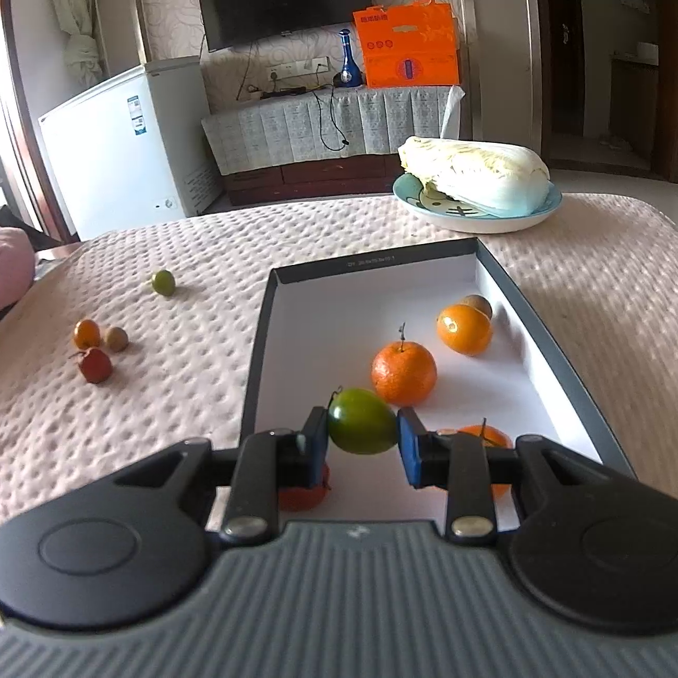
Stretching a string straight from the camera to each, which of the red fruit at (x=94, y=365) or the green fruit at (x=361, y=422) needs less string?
the green fruit

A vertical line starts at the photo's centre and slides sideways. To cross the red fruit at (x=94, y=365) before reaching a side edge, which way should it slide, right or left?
left

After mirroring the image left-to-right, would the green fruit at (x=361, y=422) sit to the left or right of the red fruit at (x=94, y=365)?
left

